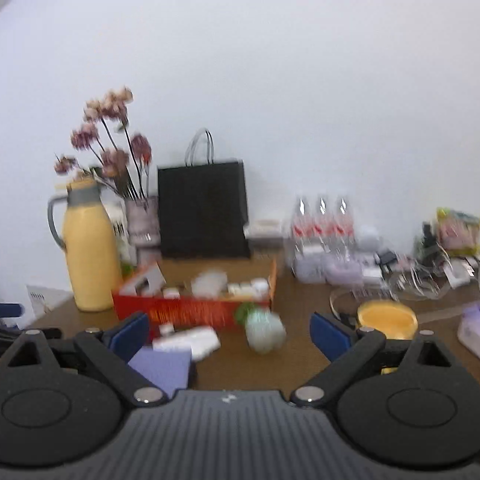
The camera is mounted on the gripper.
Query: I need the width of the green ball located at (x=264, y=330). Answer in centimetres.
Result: Close to 6.3 cm.
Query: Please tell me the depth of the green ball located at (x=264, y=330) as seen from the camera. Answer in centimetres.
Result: About 41.8 cm from the camera.
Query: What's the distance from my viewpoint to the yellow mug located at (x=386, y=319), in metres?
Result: Somewhere near 0.370 m.
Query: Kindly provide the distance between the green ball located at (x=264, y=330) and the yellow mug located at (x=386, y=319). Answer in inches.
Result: 7.7 in
